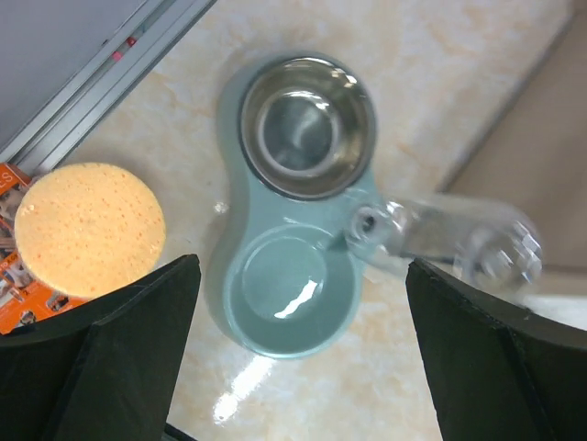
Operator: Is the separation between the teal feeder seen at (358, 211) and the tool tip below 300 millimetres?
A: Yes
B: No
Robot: A
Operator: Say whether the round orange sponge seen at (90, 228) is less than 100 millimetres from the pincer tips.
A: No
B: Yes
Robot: A
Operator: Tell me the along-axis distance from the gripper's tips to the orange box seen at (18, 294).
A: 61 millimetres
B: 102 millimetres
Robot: A
